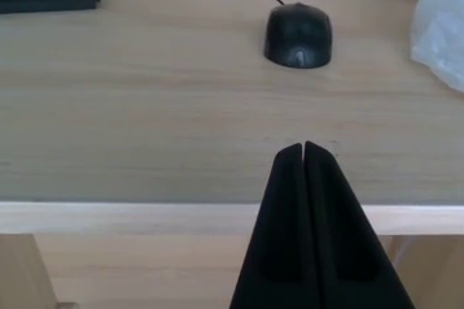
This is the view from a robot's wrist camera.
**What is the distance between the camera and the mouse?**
318 millimetres from the camera.

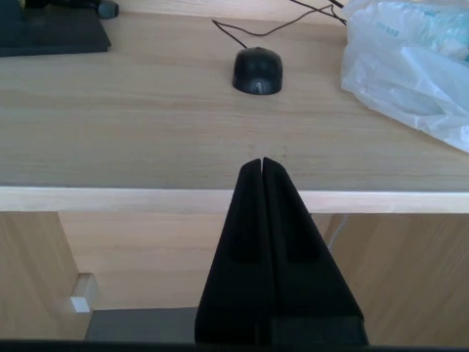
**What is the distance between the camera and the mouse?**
323 millimetres from the camera.

